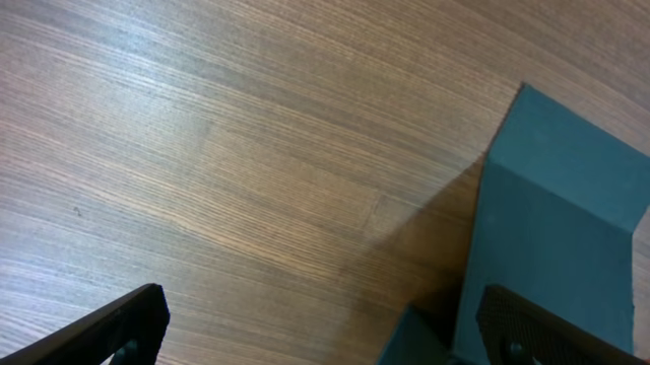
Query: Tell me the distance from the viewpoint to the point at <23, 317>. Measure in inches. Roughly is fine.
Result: 11 inches.
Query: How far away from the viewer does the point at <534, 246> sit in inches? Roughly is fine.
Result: 12 inches.
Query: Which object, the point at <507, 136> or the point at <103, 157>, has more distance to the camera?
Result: The point at <507, 136>.
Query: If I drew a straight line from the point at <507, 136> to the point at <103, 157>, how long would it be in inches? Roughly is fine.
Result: 14 inches.
